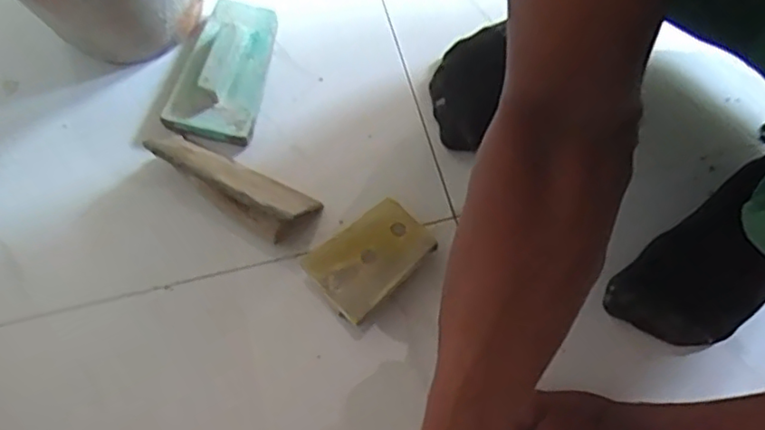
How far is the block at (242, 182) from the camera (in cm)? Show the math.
Edge pixels: (142, 143), (307, 222)
Real size ≈ 16.4 cm
Apparent size = √((307 - 142)² + (222 - 143)²) = 183 px
Focal length ≈ 600 px
Depth = focal length · real size / apparent size = 600 · 16.4 / 183 = 53.8 cm
